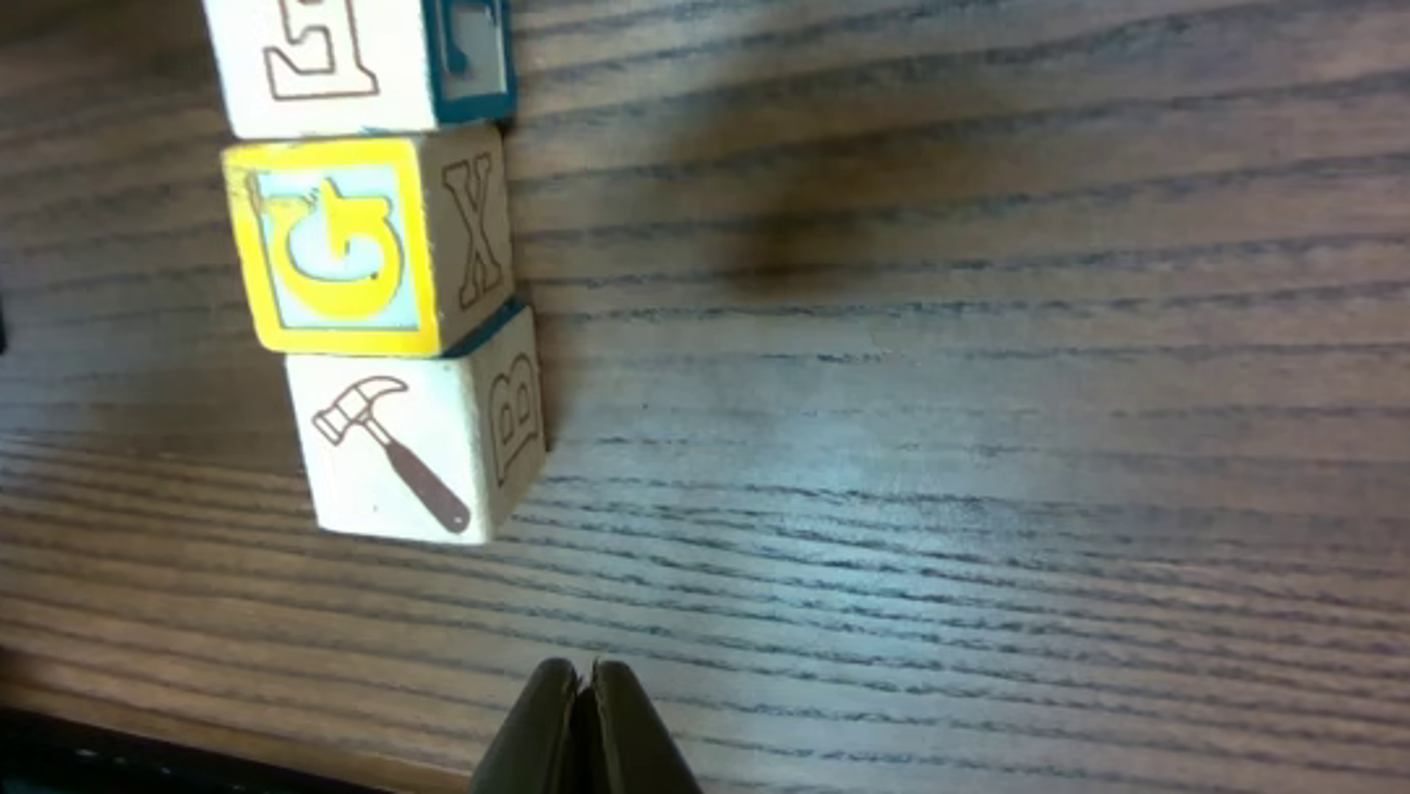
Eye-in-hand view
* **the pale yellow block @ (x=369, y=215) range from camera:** 11.2 cm
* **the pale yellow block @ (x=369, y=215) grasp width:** 4.0 cm
